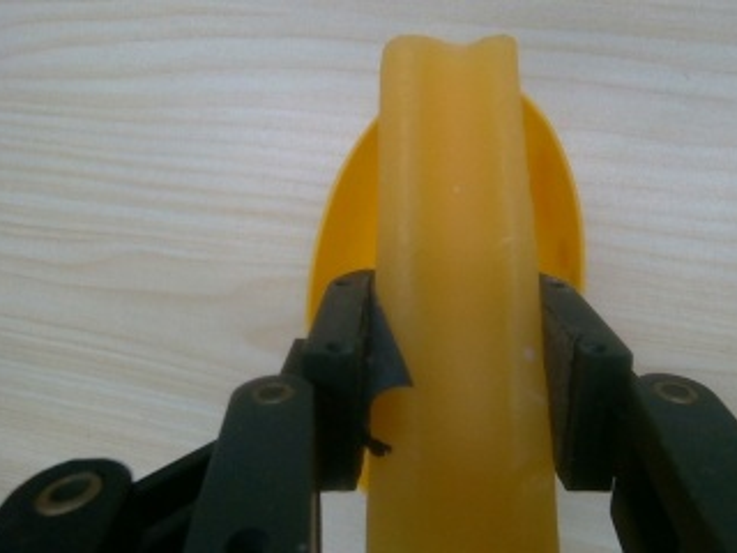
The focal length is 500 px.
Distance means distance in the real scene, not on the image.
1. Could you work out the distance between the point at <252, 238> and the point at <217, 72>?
0.069 meters
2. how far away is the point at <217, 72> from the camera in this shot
0.208 meters
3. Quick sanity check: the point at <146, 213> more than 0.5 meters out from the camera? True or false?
false
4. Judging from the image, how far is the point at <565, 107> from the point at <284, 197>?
0.113 meters
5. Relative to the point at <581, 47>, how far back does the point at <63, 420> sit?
0.057 meters
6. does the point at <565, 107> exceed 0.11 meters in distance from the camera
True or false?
true
